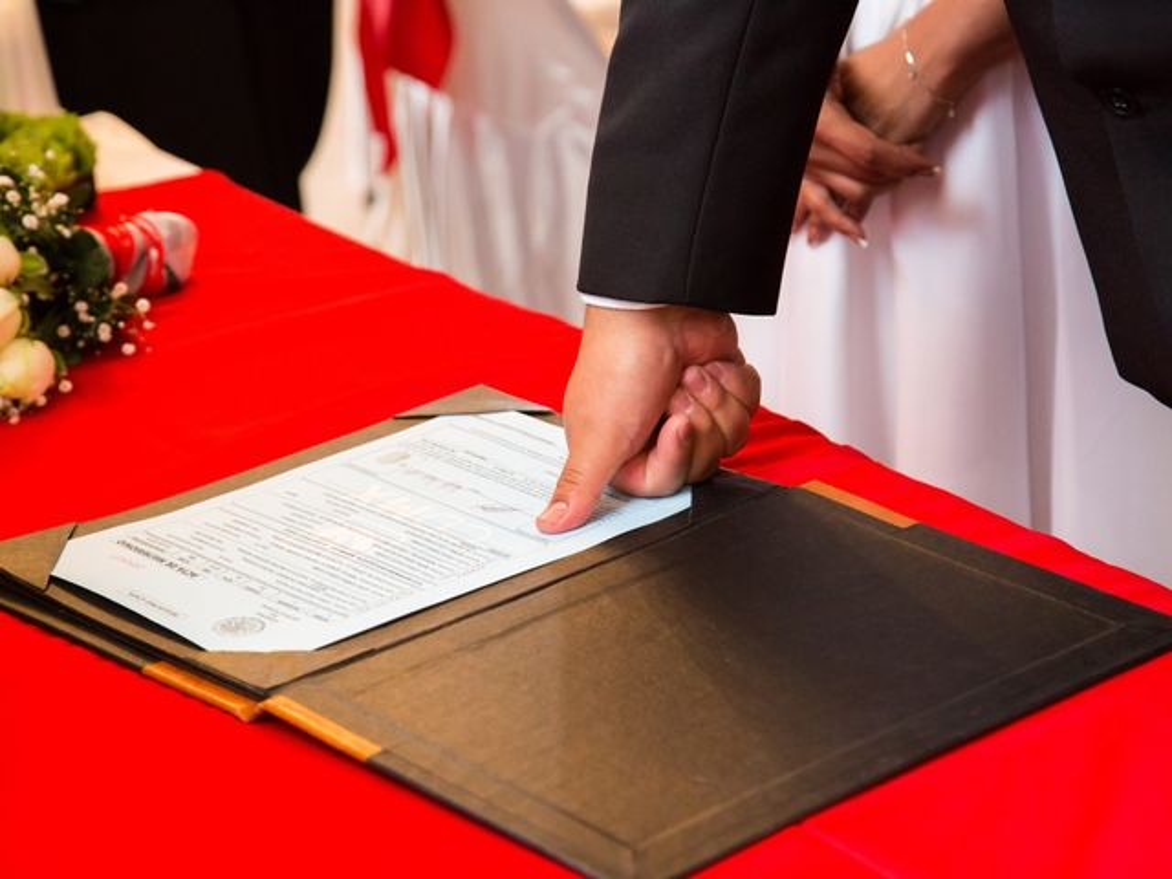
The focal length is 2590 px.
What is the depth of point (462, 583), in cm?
110.7
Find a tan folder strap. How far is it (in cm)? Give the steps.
Location: (321, 727)
Edges: (266, 700), (376, 753)
Span in pixels = √((376 - 266)² + (753 - 700)²) = 122 px
Actual span ≈ 4.7 cm
Depth = focal length × actual span / span in pixels = 2590 × 4.7 / 122 = 99.8 cm
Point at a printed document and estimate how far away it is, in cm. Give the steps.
Location: (350, 539)
Edges: (59, 577), (685, 489)
Span in pixels = √((685 - 59)² + (577 - 489)²) = 632 px
Actual span ≈ 28.2 cm
Depth = focal length × actual span / span in pixels = 2590 × 28.2 / 632 = 115.6 cm
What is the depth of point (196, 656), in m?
1.061
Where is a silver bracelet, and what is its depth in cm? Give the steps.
Location: (920, 77)
Edges: (900, 30), (951, 118)
Span in pixels = √((951 - 900)² + (118 - 30)²) = 102 px
Actual span ≈ 6.3 cm
Depth = focal length × actual span / span in pixels = 2590 × 6.3 / 102 = 160.0 cm
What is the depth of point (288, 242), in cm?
164.3
